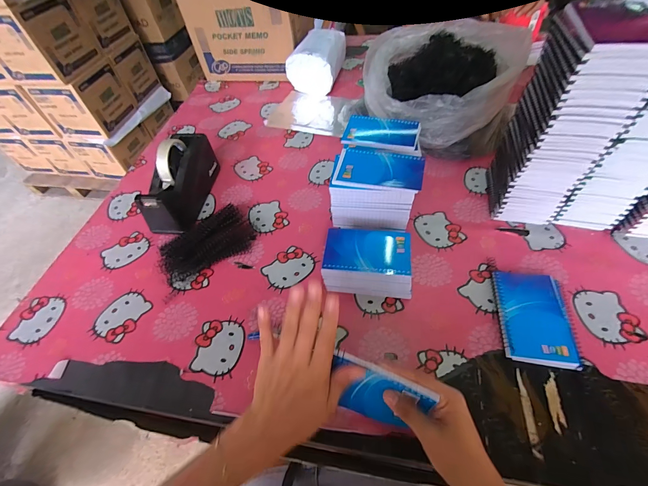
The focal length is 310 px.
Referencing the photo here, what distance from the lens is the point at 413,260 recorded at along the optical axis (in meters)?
0.513

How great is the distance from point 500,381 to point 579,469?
0.353 ft

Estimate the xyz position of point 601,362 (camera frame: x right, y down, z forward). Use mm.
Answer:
(361, 156, 398)

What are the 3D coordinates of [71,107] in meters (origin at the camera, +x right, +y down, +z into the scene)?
(-1.359, -0.732, 1.646)

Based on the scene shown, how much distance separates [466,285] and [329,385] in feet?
0.915

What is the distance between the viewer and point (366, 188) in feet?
1.581

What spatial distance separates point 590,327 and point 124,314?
69.8cm

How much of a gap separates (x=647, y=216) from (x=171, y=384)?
2.486 feet

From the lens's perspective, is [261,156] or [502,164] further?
[261,156]

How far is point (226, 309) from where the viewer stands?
1.584 feet

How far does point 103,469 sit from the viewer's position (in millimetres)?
1135

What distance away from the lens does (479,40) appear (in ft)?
2.286

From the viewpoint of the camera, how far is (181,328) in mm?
472

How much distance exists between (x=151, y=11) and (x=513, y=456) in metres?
2.708

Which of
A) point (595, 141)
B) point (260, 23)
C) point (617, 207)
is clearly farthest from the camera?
point (260, 23)

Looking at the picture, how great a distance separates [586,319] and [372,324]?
0.301 meters

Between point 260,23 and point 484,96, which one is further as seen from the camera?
point 260,23

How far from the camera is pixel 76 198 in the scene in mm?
2099

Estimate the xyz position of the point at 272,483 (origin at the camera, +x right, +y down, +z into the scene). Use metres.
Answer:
(-0.088, 0.410, 0.521)

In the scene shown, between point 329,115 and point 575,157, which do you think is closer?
point 575,157

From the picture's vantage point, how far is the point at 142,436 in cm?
119.7

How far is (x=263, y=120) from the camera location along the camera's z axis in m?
0.820

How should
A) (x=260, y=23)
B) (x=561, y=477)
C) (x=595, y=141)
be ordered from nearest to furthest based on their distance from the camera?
(x=561, y=477) → (x=595, y=141) → (x=260, y=23)
